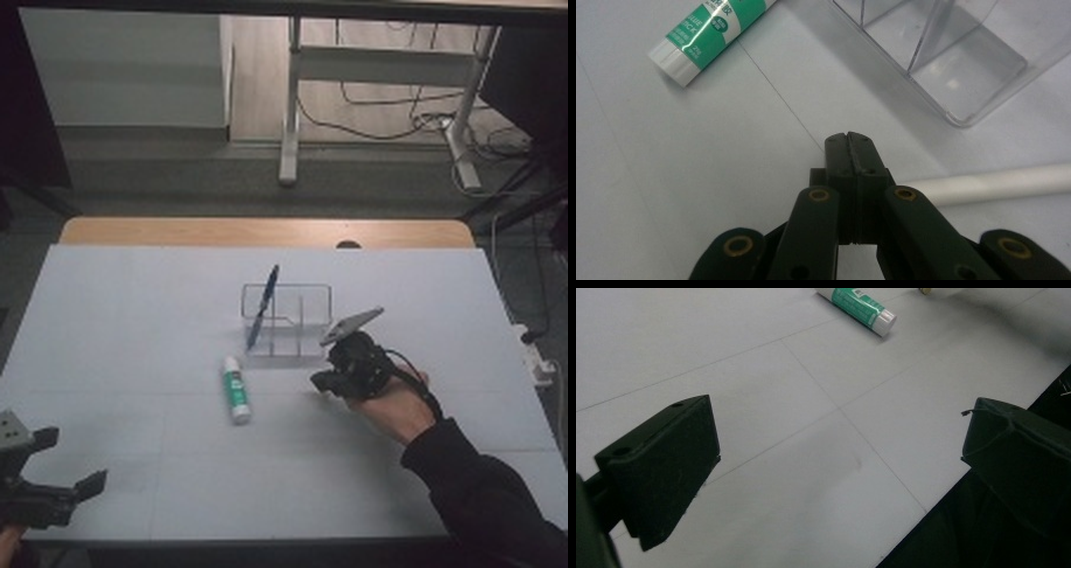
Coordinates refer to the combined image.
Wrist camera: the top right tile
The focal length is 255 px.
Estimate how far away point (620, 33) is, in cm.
17.1
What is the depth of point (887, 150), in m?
0.13
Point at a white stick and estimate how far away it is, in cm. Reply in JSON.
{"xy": [998, 182], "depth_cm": 11.3}
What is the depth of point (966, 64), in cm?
14.4
